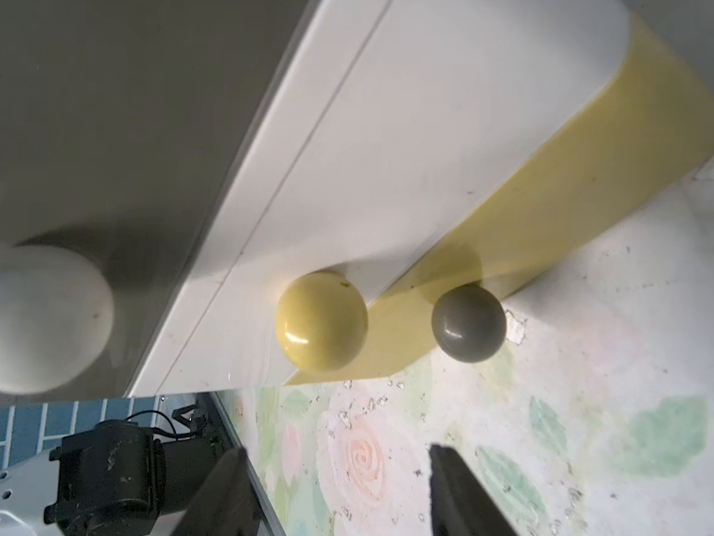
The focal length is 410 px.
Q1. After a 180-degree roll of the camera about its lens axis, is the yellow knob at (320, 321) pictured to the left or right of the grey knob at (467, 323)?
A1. Right

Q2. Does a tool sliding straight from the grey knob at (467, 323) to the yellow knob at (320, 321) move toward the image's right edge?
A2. No

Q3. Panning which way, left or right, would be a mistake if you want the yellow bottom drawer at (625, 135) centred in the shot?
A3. Left

